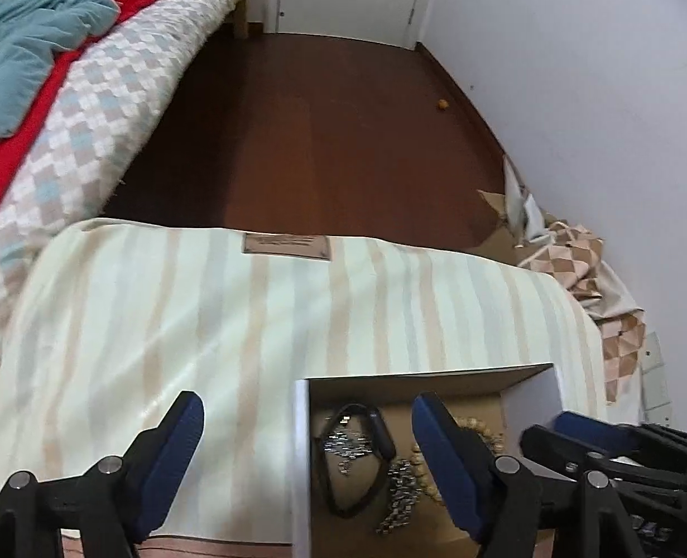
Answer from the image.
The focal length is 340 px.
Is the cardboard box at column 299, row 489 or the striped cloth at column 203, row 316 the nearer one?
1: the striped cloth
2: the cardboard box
2
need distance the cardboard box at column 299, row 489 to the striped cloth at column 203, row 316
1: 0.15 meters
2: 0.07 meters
1
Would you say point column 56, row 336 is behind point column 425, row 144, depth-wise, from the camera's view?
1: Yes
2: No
2
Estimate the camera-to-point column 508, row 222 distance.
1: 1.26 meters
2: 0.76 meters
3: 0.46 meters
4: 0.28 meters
2
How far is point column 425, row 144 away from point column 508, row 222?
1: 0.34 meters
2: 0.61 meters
2
